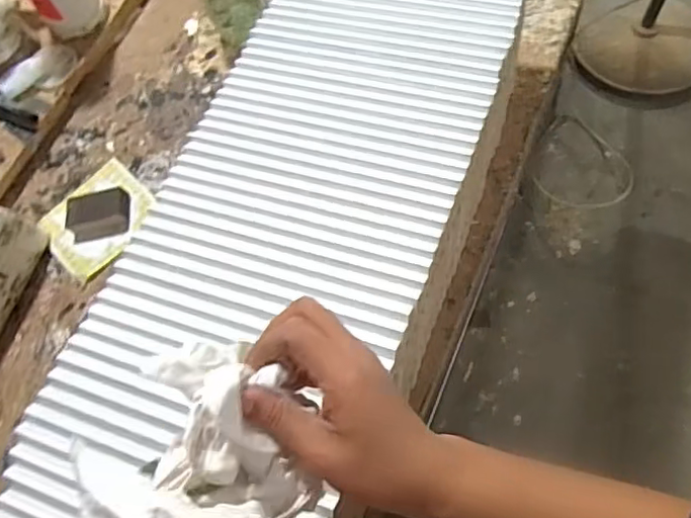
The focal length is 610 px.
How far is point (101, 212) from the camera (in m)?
0.683
